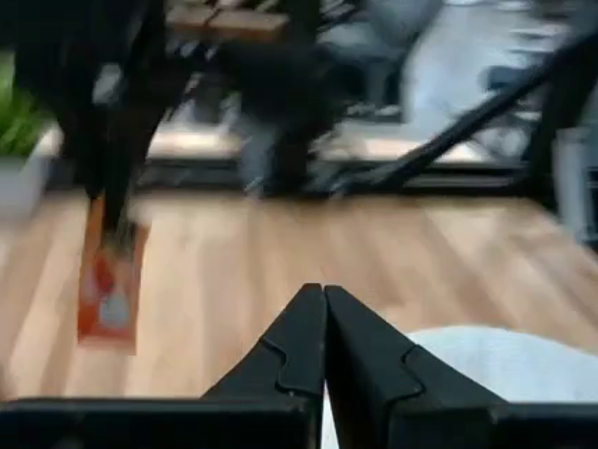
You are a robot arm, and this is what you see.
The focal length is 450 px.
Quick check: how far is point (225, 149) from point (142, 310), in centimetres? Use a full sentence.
The Euclidean distance from point (225, 149) to point (142, 310) measures 31.7 centimetres.
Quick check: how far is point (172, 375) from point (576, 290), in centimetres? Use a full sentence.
The Euclidean distance from point (172, 375) to point (576, 290) measures 43.8 centimetres.
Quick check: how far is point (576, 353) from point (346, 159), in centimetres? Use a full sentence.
The Euclidean distance from point (576, 353) to point (346, 159) measures 34.9 centimetres.
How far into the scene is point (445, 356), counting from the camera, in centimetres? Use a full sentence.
Looking through the camera, point (445, 356) is about 39.3 centimetres away.
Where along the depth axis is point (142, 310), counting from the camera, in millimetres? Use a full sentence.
The z-distance from the camera to point (142, 310) is 395 millimetres.
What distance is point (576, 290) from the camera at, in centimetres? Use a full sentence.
Seen from the camera, point (576, 290) lies at a depth of 50.3 centimetres.
